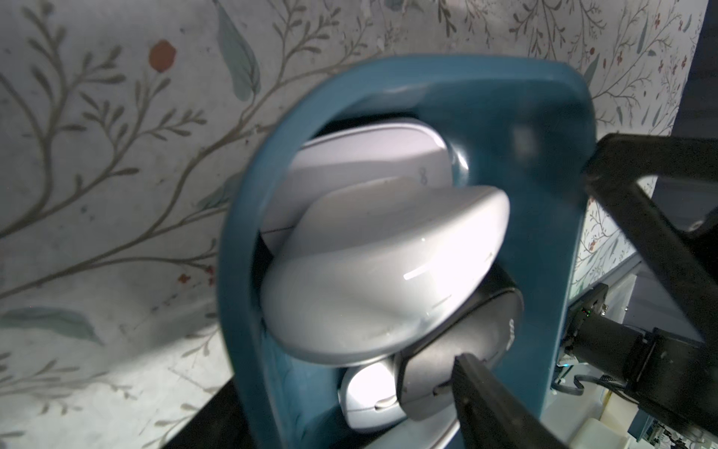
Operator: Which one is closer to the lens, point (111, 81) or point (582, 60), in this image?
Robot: Point (111, 81).
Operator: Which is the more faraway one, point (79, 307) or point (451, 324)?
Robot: Point (451, 324).
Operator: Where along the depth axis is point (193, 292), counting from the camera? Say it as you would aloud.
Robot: Four inches.
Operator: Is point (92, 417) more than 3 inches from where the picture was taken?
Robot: Yes.
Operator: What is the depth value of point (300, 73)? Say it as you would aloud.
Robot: Four inches.
